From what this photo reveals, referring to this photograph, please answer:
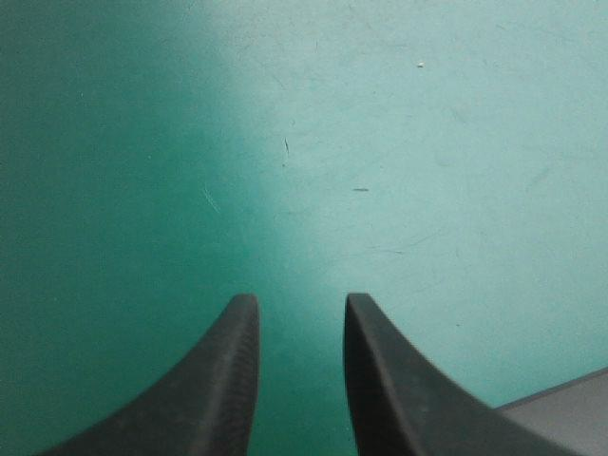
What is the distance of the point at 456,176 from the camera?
263 mm

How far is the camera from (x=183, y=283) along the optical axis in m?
0.26

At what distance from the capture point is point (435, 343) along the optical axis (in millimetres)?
241

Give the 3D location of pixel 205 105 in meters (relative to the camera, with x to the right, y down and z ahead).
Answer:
(-0.057, -0.060, 0.284)

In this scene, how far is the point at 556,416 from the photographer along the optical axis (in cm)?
22.9

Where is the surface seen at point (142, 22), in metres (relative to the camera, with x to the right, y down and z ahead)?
(-0.101, -0.116, 0.302)

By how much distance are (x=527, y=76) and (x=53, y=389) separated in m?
0.31

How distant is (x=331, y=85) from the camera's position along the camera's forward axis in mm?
283

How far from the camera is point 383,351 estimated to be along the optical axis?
0.287 feet

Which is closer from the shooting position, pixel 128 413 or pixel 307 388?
pixel 128 413

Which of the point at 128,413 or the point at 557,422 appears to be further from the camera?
the point at 557,422

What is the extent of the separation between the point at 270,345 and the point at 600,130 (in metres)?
0.22

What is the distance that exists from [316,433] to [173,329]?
91 mm

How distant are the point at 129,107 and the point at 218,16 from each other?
0.08 metres

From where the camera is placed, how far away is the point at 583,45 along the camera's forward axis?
278 mm

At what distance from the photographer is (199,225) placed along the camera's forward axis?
0.27 m

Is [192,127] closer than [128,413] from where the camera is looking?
No

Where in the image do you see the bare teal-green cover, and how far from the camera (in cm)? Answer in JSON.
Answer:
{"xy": [380, 142], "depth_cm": 27.1}
